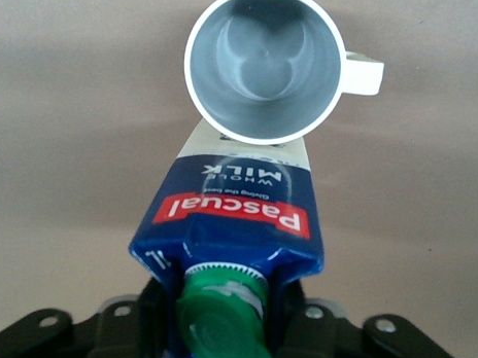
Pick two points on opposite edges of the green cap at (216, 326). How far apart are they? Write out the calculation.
True size ≈ 2.8 cm
Opposite edges: (179, 329), (263, 323)
Size in pixels = √((263 - 179)² + (329 - 323)²) = 84 px
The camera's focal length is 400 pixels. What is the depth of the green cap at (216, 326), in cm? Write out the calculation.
Depth = focal length · true size / size in pixels = 400 · 2.8 / 84 = 13.3 cm
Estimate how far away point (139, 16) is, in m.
0.289
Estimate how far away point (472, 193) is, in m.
0.319
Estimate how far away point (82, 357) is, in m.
0.105
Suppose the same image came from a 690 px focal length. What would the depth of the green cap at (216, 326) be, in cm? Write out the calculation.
Depth = focal length · true size / size in pixels = 690 · 2.8 / 84 = 23.0 cm
